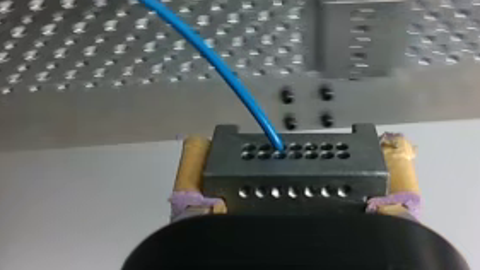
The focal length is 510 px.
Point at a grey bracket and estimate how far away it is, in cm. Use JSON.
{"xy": [320, 176], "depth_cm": 10.8}
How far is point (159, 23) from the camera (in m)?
0.331
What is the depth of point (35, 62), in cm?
34.8
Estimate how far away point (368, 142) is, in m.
0.118
